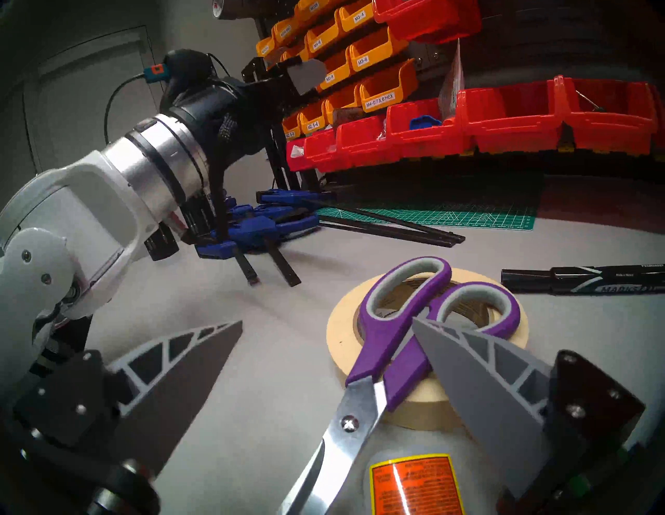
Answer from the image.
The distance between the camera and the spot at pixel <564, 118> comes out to 18 cm.
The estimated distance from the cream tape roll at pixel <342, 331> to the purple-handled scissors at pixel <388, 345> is 4 cm.
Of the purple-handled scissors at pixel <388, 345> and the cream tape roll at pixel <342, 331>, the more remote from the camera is the cream tape roll.
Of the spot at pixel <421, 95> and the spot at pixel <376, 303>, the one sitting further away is the spot at pixel <421, 95>.
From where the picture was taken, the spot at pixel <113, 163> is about 16 cm away.
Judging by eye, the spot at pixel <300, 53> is 51 cm from the camera.
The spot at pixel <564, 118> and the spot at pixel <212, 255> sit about 51 cm from each other.
